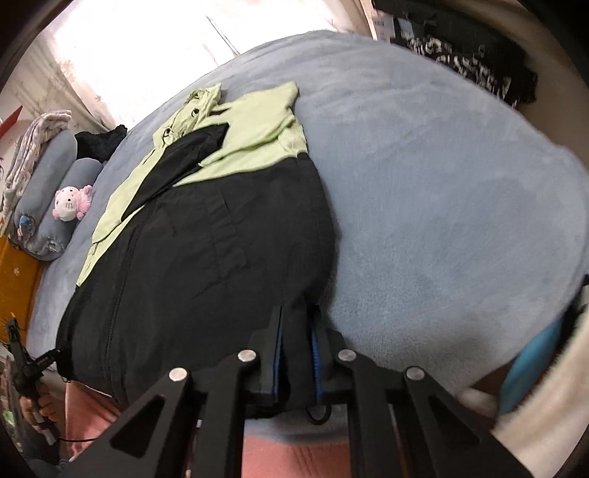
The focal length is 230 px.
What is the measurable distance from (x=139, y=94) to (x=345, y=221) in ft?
5.27

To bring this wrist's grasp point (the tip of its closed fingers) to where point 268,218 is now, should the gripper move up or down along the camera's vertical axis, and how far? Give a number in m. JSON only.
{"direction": "up", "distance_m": 0.065}

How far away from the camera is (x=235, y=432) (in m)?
0.04

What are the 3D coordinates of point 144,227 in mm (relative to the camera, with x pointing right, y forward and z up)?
(-229, 287, 39)

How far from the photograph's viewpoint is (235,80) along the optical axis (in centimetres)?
55.5

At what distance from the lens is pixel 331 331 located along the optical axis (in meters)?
0.10

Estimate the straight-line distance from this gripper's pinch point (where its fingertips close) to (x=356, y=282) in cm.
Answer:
4.7

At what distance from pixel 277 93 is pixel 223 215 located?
325 millimetres

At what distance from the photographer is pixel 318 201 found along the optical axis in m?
0.17

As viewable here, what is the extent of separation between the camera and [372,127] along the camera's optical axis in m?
0.22

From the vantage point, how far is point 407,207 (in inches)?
6.25

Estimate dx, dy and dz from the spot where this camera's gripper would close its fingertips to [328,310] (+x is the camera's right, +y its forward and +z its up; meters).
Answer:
(0.021, 0.013, -0.001)

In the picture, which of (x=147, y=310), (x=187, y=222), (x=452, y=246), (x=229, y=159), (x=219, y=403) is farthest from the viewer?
(x=229, y=159)

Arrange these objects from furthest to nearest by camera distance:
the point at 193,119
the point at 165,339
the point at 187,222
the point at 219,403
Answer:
the point at 193,119, the point at 187,222, the point at 165,339, the point at 219,403

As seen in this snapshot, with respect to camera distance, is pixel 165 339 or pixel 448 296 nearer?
pixel 448 296

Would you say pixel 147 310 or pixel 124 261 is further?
pixel 124 261

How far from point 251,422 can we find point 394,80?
1.583 feet

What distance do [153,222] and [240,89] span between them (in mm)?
458

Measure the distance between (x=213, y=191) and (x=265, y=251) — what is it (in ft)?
0.46

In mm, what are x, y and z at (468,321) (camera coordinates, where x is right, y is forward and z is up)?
(105, 102, -41)

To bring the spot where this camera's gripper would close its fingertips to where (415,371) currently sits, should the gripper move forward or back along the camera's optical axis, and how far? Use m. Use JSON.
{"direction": "back", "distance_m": 0.064}

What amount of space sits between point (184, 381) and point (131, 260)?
0.27 m

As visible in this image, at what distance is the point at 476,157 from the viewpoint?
0.15 meters

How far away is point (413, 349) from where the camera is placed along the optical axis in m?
0.11

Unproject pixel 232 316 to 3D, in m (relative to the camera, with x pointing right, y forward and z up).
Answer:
(-0.044, 0.149, -0.045)

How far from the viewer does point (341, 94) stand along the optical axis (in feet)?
0.97
